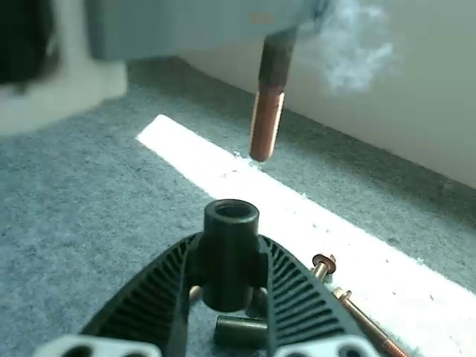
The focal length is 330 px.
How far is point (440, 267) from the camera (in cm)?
30.0
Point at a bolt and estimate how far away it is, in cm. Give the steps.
Location: (324, 265)
Edges: (314, 266), (335, 268)
Apparent span = √((335 − 314)² + (268 − 266)²) = 21 px
Actual span ≈ 1.8 cm
Depth = focal length × actual span / apparent span = 330 × 1.8 / 21 = 28.3 cm
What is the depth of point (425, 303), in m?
0.27
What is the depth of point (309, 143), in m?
0.47
